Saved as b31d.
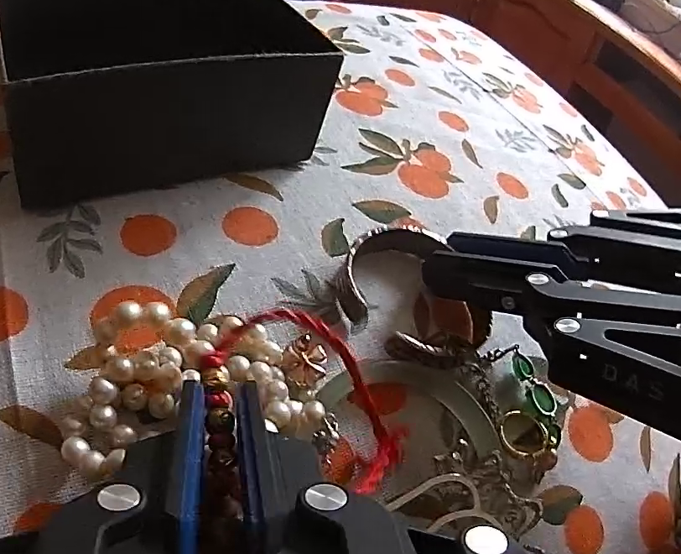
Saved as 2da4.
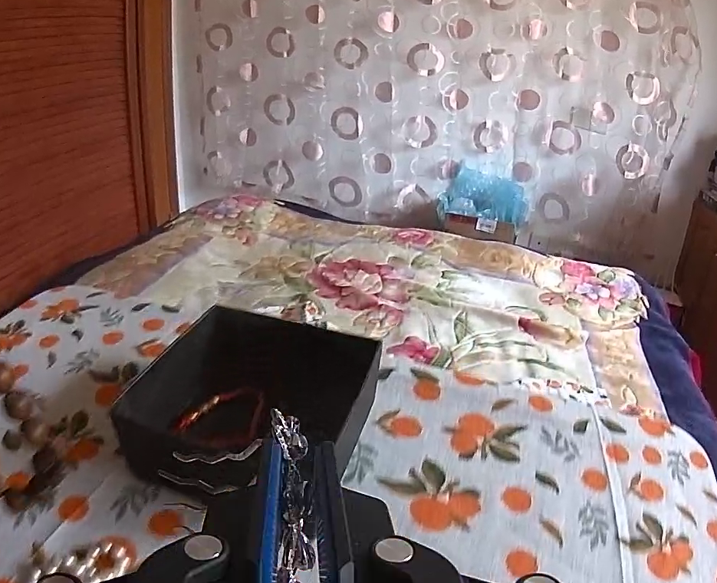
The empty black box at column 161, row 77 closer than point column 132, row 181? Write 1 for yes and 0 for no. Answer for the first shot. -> 1
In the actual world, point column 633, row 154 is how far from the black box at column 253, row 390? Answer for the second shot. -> Looks like 199.8 cm.
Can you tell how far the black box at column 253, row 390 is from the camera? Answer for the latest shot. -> About 32.2 cm.
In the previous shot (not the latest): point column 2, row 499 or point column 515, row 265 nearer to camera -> Going with point column 2, row 499.
